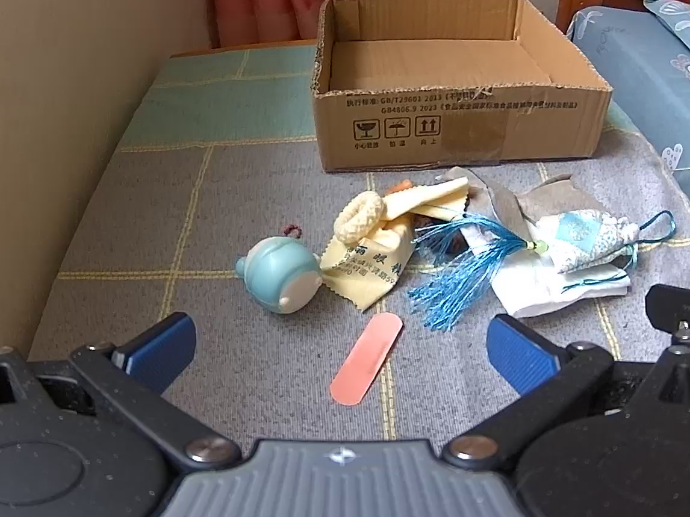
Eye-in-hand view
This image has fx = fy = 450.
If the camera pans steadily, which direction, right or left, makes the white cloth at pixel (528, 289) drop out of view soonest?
Left.
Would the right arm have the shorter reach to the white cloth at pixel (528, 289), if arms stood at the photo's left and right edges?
Yes.
